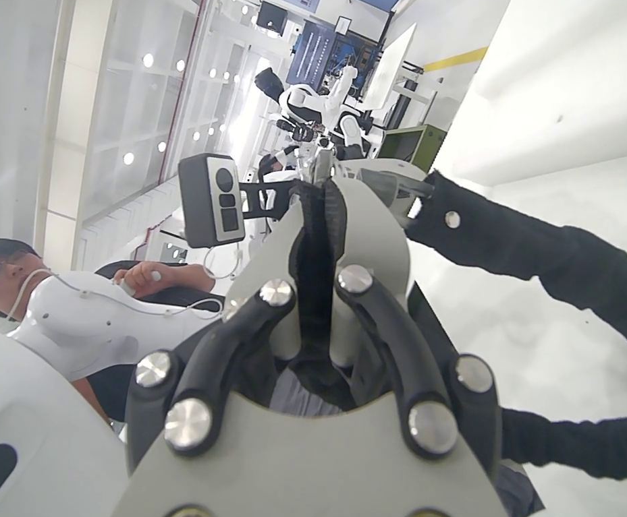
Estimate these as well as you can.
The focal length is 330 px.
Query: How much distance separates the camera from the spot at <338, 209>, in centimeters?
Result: 11.3 centimeters
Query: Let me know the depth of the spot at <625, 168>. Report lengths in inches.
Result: 9.8 inches
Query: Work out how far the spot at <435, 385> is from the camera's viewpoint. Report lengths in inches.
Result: 2.7 inches
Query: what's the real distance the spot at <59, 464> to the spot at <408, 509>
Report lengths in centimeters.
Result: 33.6 centimeters
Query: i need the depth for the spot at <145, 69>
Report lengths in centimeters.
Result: 457.8 centimeters
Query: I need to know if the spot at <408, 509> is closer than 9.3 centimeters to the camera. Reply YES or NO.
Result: YES
